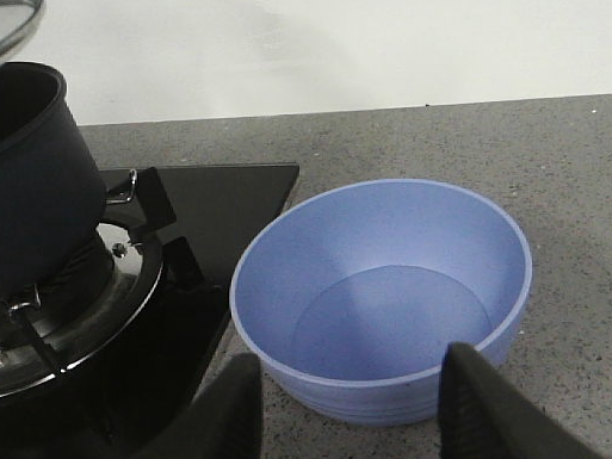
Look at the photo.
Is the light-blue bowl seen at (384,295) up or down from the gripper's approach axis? down
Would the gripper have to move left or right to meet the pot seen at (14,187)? left
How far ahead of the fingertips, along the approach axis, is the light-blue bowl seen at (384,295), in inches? 8.7 in
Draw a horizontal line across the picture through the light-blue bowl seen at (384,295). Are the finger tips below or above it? below
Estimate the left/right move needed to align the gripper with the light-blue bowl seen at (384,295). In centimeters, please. 2.2 cm right
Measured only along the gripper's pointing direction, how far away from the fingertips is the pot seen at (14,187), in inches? 7.8 in
